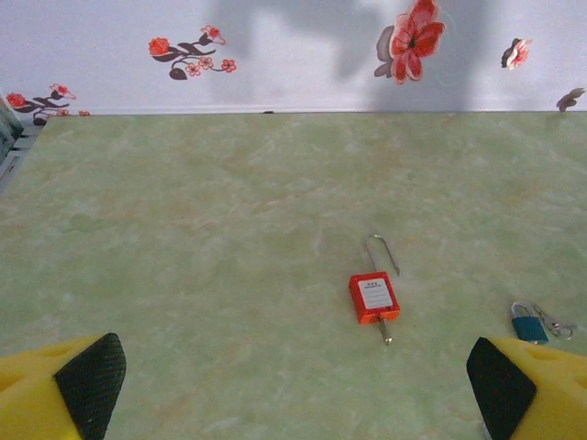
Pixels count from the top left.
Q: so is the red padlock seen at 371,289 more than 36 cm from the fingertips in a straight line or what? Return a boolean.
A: false
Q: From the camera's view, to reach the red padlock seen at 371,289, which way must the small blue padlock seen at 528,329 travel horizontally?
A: left
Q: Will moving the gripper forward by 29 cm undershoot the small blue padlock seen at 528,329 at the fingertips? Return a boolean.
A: false
